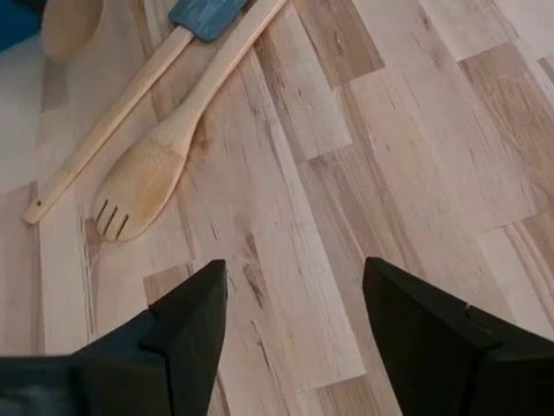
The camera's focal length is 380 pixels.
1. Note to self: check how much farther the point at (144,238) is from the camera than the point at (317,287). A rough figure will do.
4 centimetres
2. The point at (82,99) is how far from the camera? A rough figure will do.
34 centimetres
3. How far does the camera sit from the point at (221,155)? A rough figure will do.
29 centimetres
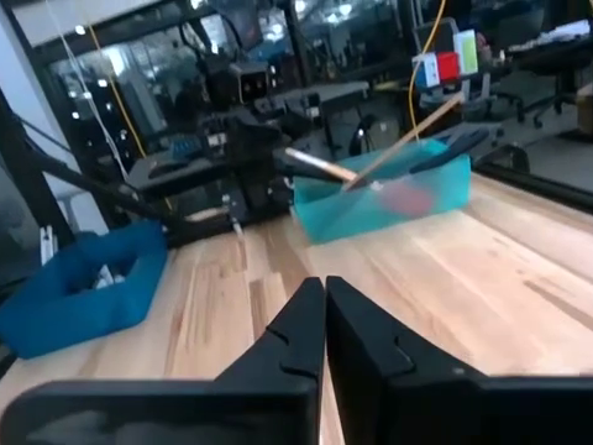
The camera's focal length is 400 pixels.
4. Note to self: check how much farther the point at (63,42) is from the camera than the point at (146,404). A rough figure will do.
332 centimetres
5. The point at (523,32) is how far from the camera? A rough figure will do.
258 centimetres
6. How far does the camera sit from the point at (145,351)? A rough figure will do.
45 centimetres
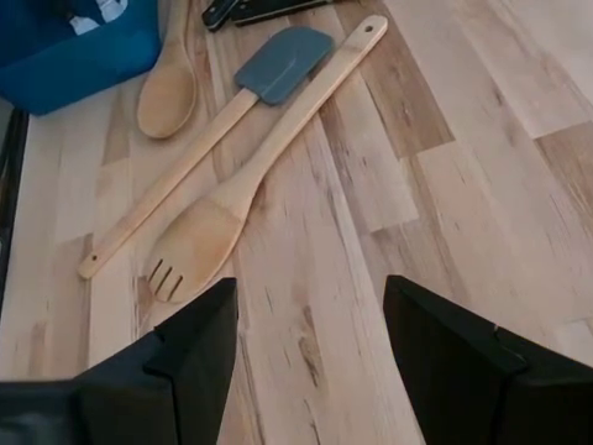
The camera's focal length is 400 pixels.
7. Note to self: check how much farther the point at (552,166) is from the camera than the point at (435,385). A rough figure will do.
19 centimetres
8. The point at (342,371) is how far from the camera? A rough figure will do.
25 centimetres
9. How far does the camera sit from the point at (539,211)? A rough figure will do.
26 centimetres
